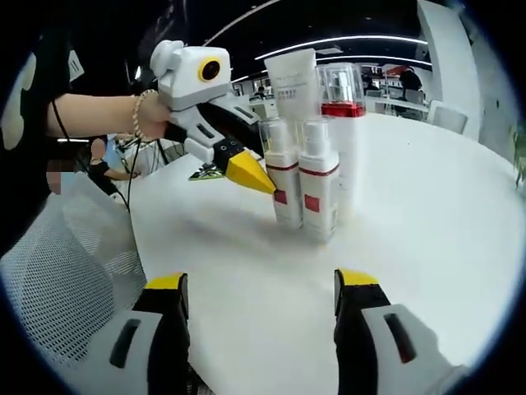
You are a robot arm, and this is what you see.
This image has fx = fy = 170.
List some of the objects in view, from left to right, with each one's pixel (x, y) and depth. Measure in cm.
1. beaded bracelet: [137, 132], 17.8 cm
2. white squeeze tube: [280, 151], 14.2 cm
3. white squeeze tube: [294, 84], 14.4 cm
4. white squeeze tube: [318, 161], 12.1 cm
5. white squeeze tube: [341, 90], 11.5 cm

